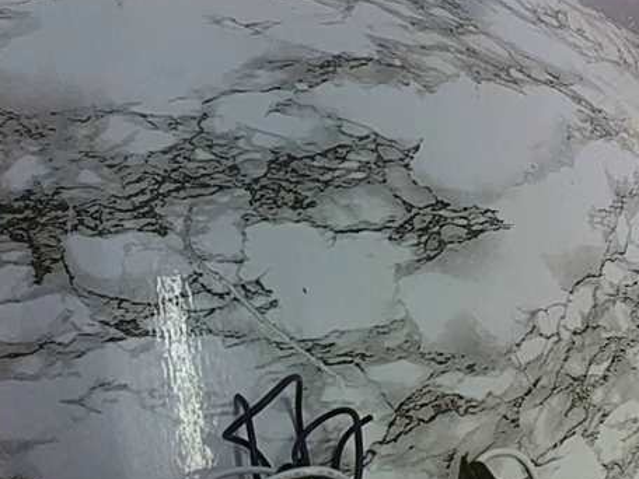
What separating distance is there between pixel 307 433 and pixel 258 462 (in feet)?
0.059

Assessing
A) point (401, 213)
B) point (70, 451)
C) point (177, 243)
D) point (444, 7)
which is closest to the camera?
point (70, 451)

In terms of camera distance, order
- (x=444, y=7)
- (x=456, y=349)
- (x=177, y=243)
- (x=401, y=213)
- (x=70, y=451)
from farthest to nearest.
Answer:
(x=444, y=7), (x=401, y=213), (x=456, y=349), (x=177, y=243), (x=70, y=451)

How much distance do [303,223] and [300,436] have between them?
0.239ft

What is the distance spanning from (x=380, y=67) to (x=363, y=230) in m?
0.098

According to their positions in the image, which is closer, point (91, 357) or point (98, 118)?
point (91, 357)

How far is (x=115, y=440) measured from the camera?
11.3 centimetres

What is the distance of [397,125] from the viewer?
211 mm

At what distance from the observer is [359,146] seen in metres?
0.196

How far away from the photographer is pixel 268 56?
0.201 metres

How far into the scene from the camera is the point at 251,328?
0.143 m

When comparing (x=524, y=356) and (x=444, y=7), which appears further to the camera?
(x=444, y=7)

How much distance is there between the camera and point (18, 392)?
108mm

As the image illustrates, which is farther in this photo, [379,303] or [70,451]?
[379,303]

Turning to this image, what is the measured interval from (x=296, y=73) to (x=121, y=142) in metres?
0.085

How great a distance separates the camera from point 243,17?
0.207 meters

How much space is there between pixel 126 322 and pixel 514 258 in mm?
163

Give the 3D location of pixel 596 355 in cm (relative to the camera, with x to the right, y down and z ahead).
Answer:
(13.2, 5.6, 19.5)

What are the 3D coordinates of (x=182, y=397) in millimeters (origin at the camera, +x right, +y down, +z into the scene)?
(-39, 44, 126)

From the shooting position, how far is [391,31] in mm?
248

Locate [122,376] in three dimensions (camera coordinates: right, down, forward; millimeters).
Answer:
(-56, 38, 122)

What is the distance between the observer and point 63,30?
165mm

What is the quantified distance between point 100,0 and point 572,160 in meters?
0.278
